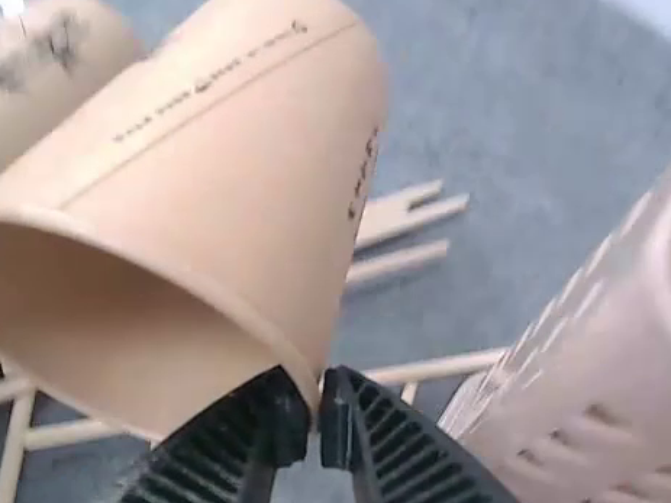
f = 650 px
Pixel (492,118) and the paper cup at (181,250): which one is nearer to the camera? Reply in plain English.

Between pixel (492,118) and the paper cup at (181,250), the lens is nearest to the paper cup at (181,250).

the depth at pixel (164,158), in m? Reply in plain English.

The distance between the lens and pixel (164,158) is 0.110 meters.

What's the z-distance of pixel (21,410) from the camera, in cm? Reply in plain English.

Pixel (21,410) is at a depth of 21.8 centimeters.

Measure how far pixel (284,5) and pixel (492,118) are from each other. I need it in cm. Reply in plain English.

Taking depth into account, pixel (284,5) and pixel (492,118) are 18.5 centimeters apart.

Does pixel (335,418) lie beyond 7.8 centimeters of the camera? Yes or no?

Yes.

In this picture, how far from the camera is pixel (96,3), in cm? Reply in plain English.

The camera sees pixel (96,3) at a depth of 24.5 centimeters.

